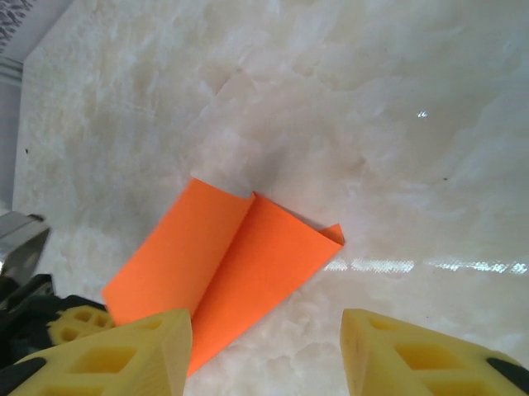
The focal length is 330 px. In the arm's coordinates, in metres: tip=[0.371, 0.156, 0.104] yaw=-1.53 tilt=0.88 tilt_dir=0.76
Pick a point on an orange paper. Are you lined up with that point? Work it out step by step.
Orange paper: pixel (254, 263)
Spot straight below the gripper: (381, 292)
Offset right in the picture ≈ -0.083 m
Offset up in the picture ≈ 0.014 m
Picture right, in the arm's axes = (cos(yaw), sin(yaw)) = (cos(-1.53), sin(-1.53)) = (0.041, -0.999)
Picture up, in the arm's axes = (-sin(yaw), cos(yaw)) = (0.999, 0.041)
Move = offset right × picture right + offset up × picture up = -0.083 × (0.041, -0.999) + 0.014 × (0.999, 0.041) = (0.011, 0.083) m
Goal = tip + move = (0.371, 0.156) + (0.011, 0.083) = (0.382, 0.239) m
Distance to move = √(0.011² + 0.083²) = 0.084 m
Lined up (within 0.02 m)? 0.084 ≥ 0.02, so no
